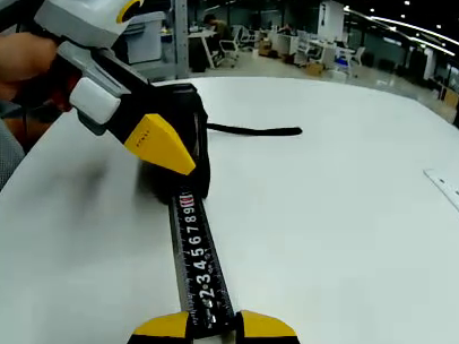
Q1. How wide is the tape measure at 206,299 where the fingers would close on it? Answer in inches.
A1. I'd say 1.0 in.

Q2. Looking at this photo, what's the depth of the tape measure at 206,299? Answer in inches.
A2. 4.6 in from the camera.

